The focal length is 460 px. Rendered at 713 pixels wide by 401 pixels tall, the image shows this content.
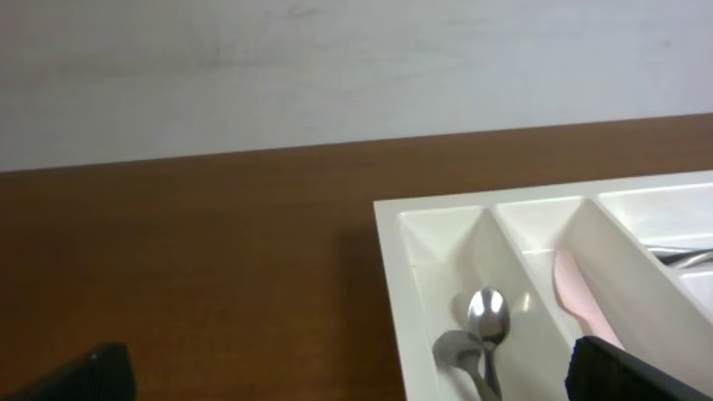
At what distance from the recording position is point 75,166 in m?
0.623

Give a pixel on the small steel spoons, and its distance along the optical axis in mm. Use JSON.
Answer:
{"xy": [486, 316], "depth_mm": 307}

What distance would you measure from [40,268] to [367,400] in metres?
0.340

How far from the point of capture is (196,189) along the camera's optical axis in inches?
21.37

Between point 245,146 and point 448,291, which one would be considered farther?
point 245,146

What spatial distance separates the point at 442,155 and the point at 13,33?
1.752ft

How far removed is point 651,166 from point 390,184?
292mm

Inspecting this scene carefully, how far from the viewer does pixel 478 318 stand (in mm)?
308

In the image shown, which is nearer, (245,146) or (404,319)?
(404,319)

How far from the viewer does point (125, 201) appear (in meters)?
0.527

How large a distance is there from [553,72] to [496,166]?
0.164 meters

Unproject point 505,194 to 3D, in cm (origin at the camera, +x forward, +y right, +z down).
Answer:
(38.4, 12.4, -0.5)

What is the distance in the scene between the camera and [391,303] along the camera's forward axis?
0.285 m

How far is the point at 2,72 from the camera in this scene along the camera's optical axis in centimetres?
55.9

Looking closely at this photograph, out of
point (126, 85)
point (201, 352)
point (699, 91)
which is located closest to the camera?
point (201, 352)

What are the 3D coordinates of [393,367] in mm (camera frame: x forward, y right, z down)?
(302, 24, 110)

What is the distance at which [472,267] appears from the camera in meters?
0.373

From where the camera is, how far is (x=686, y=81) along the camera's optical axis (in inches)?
23.80
